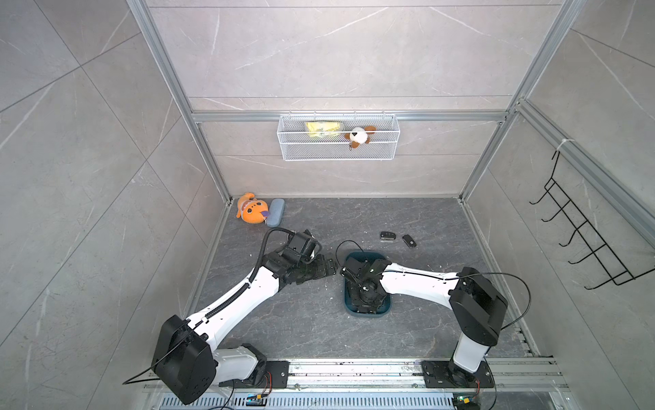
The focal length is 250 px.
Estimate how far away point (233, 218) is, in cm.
115.5
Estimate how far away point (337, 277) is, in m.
0.961
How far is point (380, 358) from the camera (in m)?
0.787
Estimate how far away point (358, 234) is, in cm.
109.2
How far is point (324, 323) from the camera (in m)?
0.852
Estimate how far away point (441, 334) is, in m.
0.831
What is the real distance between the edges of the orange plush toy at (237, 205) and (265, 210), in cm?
12.4
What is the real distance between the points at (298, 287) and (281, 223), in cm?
32.7
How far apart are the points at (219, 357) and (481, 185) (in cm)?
123.5
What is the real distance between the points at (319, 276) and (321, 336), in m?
0.251
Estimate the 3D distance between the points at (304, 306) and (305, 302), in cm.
1.6
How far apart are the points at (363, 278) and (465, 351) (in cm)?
28.6
